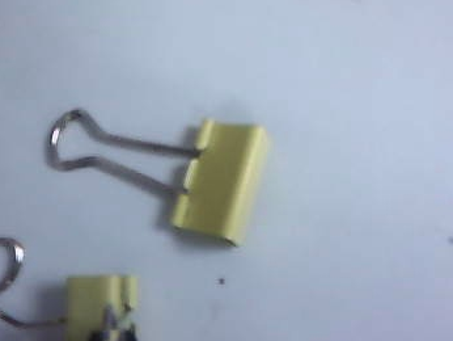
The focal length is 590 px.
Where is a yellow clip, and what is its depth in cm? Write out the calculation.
Location: (212, 201)
Edge pixels: (52, 131), (256, 187)
Size in pixels = sqrt((256 - 52)**2 + (187 - 131)**2) = 212 px
True size ~ 4.9 cm
Depth = focal length * true size / size in pixels = 590 * 4.9 / 212 = 13.6 cm
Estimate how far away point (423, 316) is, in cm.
12.9
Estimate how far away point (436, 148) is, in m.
0.140
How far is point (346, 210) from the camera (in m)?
0.135
